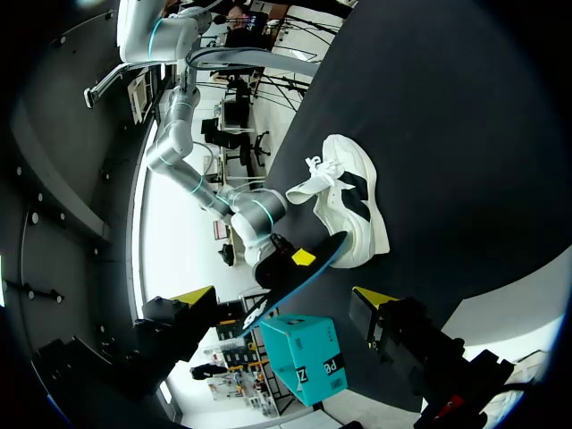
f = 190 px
| camera-to-pixel column 234, row 172 distance | 3.96m. |
| which farther pixel column 298, row 194 or pixel column 204, row 243 | Pixel column 204, row 243. |
| distance from camera to pixel column 329, row 107 | 0.44m. |
| farther from camera (pixel column 264, row 120 vs pixel column 207, row 340) | Pixel column 264, row 120. |
| pixel column 201, row 354 distance to camera | 2.37m. |
| dist pixel column 329, row 107 to pixel column 201, row 354 | 3.59m. |
